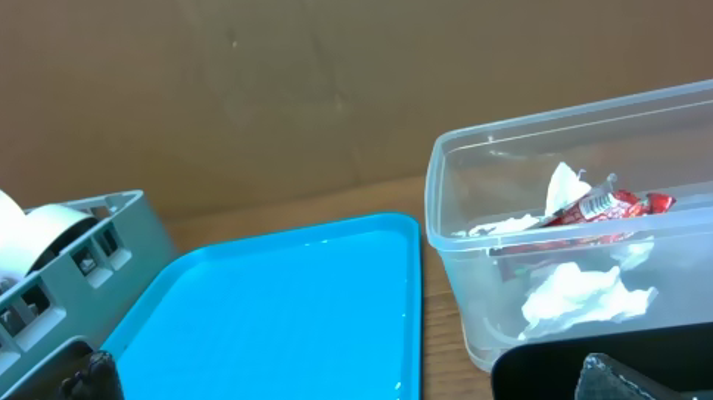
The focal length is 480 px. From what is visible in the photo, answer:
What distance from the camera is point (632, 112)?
0.40 m

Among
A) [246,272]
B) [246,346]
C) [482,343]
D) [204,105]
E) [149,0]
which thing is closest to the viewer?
[482,343]

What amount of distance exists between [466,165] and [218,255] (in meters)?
0.31

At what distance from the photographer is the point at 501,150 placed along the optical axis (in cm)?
42.3

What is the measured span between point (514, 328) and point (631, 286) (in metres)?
0.07

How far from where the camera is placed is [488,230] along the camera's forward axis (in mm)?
441

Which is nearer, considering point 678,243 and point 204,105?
point 678,243

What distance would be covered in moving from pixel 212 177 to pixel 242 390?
39.7cm

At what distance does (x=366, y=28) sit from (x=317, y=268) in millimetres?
283

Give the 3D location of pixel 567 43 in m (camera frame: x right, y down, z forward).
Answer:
(0.232, -0.173, 0.530)

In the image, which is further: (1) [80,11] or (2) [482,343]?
(1) [80,11]

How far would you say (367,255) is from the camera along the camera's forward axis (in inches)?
19.22

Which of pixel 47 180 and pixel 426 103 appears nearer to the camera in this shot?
pixel 426 103

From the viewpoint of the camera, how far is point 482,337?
1.047 ft

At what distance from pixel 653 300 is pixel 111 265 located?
1.574ft

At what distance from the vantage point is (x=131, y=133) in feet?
2.23

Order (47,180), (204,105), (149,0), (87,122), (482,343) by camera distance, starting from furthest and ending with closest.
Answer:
1. (47,180)
2. (87,122)
3. (204,105)
4. (149,0)
5. (482,343)

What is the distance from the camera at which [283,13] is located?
56.4 cm

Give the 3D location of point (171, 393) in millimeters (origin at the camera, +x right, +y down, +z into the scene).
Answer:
(-150, 157, 380)

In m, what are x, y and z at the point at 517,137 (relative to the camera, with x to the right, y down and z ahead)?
(0.139, -0.054, 0.416)

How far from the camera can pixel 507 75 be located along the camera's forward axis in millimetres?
557

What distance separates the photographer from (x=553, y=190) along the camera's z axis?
0.41m

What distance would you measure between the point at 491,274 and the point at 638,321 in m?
0.10
